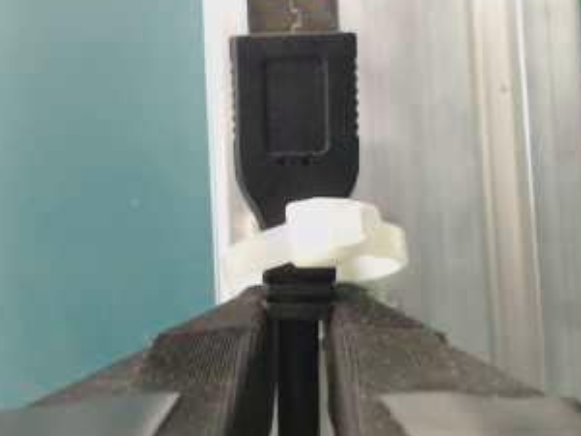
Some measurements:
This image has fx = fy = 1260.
How far is the silver rail seen at (524,143) beyond the surface at (466,396) as seen from the camera, in cm?

roughly 9.4cm

How far do you reckon the silver rail seen at (524,143) is from the surface at (4,286), in cm?

roughly 8.9cm

What is the distance between the camera and the surface at (4,286), in cm?

roughly 21.2cm

From this vantage point, how far off is the surface at (78,14), in cm?

roughly 21.9cm

